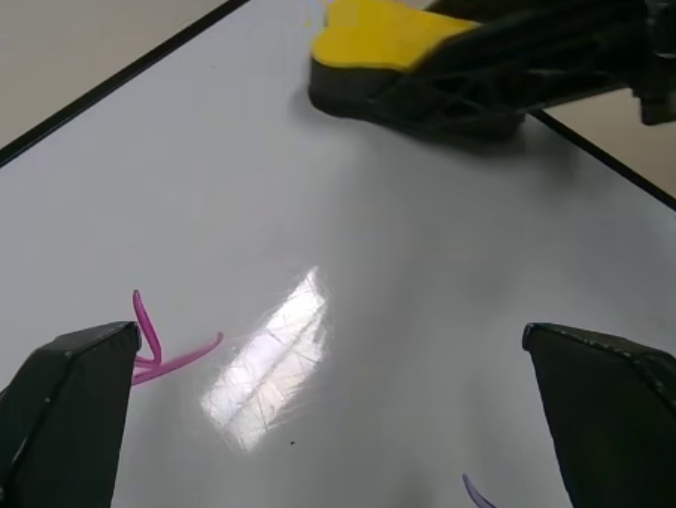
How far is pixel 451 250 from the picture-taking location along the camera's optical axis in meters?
0.175

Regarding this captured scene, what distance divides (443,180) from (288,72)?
6.2cm

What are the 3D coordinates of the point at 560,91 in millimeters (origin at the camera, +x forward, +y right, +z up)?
(158, 57, 41)

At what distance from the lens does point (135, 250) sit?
0.149m

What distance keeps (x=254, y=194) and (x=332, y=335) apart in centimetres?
4.7

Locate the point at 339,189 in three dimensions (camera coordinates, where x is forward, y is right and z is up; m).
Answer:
(0.177, 0.000, 0.019)

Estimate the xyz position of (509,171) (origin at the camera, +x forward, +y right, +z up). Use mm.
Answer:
(199, 56, 27)

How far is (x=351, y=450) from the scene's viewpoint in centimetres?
13.6

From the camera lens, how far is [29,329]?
0.131 metres

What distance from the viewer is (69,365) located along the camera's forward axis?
0.235 ft

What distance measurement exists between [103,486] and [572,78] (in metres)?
0.141

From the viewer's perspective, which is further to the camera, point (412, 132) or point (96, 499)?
point (412, 132)

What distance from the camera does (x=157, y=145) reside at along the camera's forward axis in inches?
6.61

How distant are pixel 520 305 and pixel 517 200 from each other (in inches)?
1.52

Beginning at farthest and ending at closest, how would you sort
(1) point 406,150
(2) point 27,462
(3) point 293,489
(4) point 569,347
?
(1) point 406,150
(3) point 293,489
(4) point 569,347
(2) point 27,462

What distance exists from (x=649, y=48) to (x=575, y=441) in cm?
9.8

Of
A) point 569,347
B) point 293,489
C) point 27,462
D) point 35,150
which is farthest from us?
point 35,150

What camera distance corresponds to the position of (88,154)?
0.160 metres

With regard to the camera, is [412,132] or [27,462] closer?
[27,462]

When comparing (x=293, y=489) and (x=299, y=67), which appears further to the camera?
(x=299, y=67)

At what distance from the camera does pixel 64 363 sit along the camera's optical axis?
0.072 meters

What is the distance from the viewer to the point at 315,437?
136 millimetres

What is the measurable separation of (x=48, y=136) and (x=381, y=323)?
0.106 m
